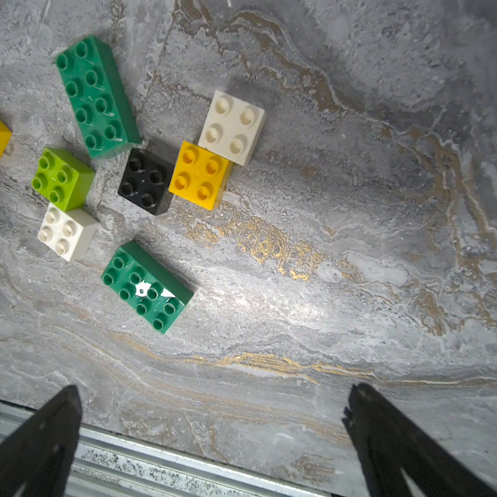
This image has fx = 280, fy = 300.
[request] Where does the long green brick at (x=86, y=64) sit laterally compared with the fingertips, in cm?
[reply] 8.8 centimeters to the left.
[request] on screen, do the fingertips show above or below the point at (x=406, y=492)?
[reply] Above.
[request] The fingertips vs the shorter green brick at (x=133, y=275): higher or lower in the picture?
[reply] Lower.
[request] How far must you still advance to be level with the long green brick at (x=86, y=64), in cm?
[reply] Around 14.5 centimeters.
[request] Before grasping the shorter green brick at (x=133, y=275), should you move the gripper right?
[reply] No.
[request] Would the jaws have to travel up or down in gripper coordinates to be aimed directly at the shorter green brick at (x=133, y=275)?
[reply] Down.
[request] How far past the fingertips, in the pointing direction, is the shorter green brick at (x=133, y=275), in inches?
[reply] Around 4.3 inches.
